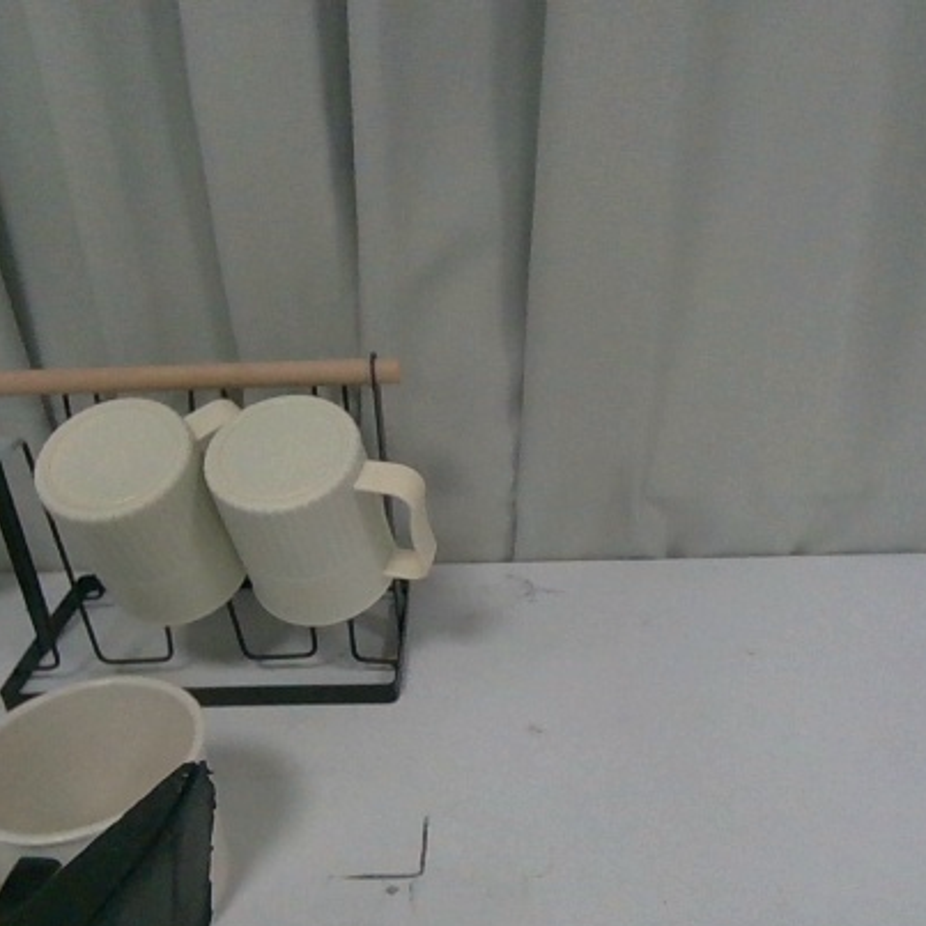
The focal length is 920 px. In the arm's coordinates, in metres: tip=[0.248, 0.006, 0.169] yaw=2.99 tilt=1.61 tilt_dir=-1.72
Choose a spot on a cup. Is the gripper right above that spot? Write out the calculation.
Cup: at (83, 770)
Going straight down, the gripper lands: below the image
Gap right in the image ≈ -0.196 m
Gap up in the image ≈ 0.247 m
Image right, in the arm's axes = (cos(yaw), sin(yaw)) = (cos(2.99), sin(2.99)) = (-0.989, 0.151)
Image up, in the arm's axes = (-sin(yaw), cos(yaw)) = (-0.151, -0.989)
Move = gap right * image right + gap up * image up = -0.196 * (-0.989, 0.151) + 0.247 * (-0.151, -0.989) = (0.157, -0.274) m
Goal = tip + move = (0.248, 0.006) + (0.157, -0.274) = (0.405, -0.268) m
Distance to move = sqrt(0.157^2 + (-0.274)^2) = 0.316 m
Lined up (within 0.02 m)? 0.316 >= 0.02, so no
